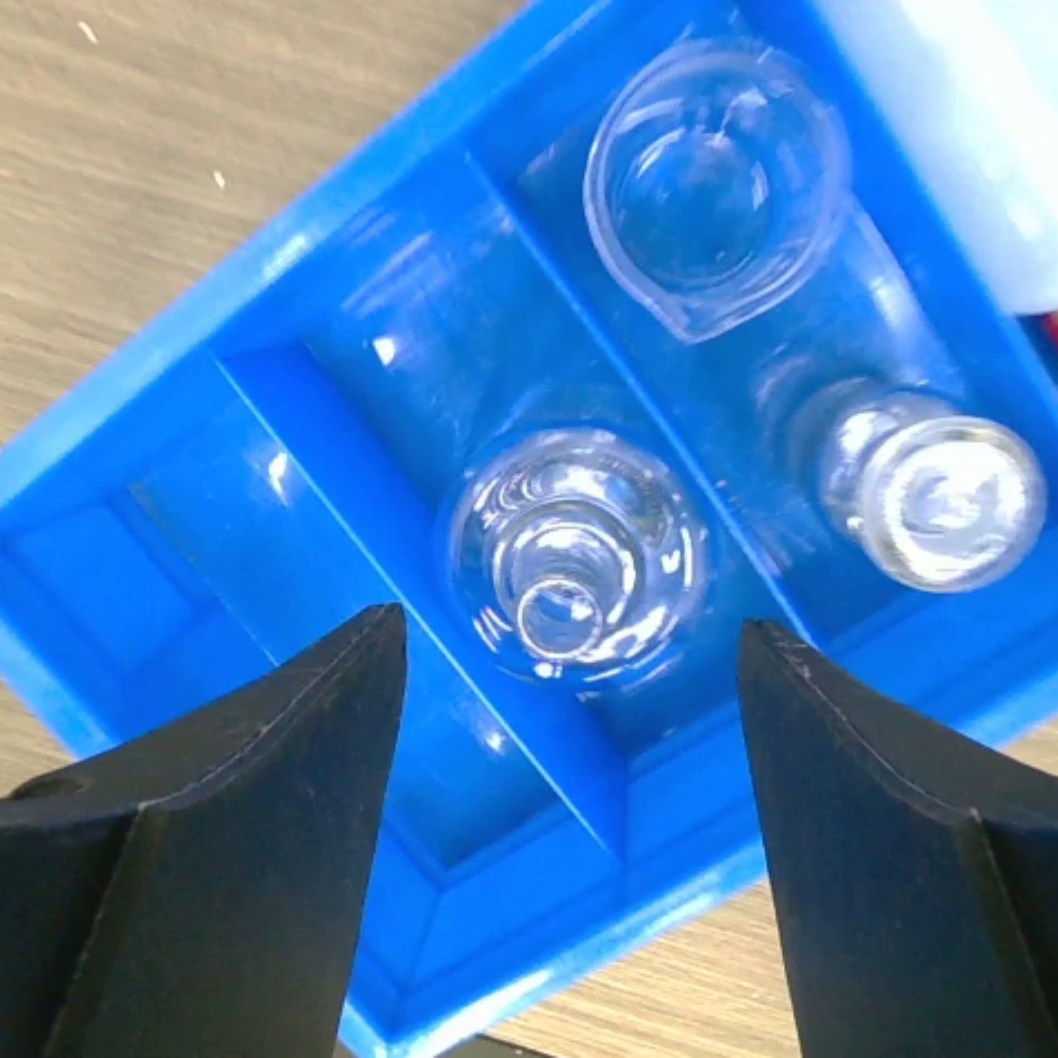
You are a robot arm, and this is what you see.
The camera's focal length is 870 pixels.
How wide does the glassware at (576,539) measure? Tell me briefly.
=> 2.7 inches, roughly.
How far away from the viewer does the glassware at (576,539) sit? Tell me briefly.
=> Estimated at 8.5 inches.
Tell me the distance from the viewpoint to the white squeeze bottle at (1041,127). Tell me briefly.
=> The depth is 7.8 inches.
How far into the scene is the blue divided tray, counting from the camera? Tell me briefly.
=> The camera is 11.4 inches from the blue divided tray.
